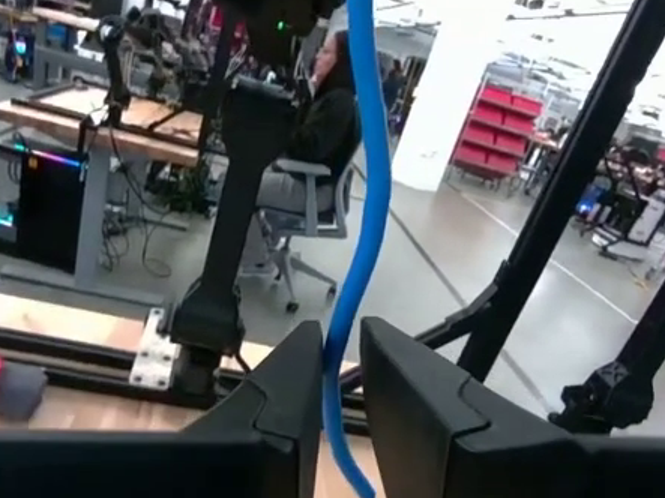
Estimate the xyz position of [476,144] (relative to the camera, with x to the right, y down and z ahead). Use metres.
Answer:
(1.646, -1.201, 5.754)

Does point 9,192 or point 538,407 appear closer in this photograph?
point 9,192

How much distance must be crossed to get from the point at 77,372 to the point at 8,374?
3.50 inches

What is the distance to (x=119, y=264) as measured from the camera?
2400mm

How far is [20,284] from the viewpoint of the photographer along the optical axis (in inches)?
80.45

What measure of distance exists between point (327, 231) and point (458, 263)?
1.76m

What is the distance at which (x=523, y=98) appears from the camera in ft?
17.87

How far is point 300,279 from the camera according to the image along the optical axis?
2928mm

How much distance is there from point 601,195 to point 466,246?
2261 mm

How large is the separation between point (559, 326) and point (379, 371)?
382.3 cm

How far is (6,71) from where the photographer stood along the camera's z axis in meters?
4.53

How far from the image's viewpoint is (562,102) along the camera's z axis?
5.38 metres

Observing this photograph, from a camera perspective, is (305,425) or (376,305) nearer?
(305,425)

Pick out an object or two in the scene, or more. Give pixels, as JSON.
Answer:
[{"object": "blue strand", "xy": [376, 165]}]

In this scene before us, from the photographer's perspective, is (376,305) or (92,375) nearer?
(92,375)

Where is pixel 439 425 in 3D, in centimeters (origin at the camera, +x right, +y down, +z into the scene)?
(1.4, 2.3, 6.3)

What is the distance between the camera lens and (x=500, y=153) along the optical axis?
5762mm

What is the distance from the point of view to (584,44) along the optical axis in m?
5.13
